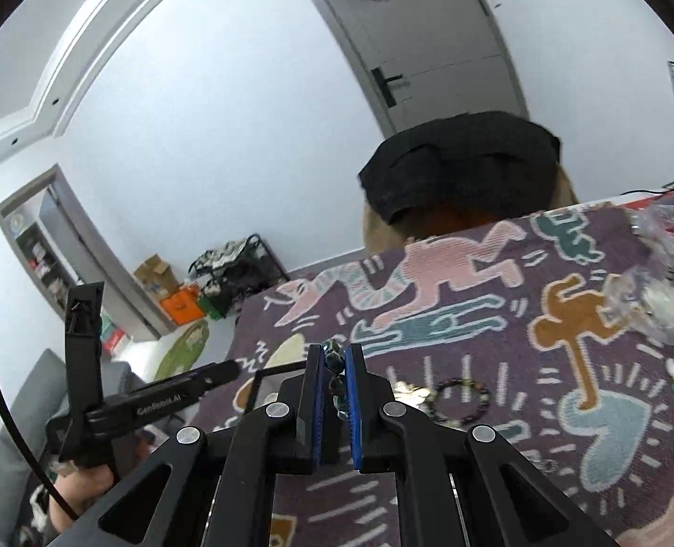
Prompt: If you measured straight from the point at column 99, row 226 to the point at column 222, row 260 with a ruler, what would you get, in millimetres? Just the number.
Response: 1604

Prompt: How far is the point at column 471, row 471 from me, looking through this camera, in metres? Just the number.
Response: 0.054

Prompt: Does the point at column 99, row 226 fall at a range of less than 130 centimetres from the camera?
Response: no

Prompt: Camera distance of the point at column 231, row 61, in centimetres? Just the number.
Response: 127.4

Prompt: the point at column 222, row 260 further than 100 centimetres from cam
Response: yes

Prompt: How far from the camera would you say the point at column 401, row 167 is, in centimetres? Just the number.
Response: 60.6

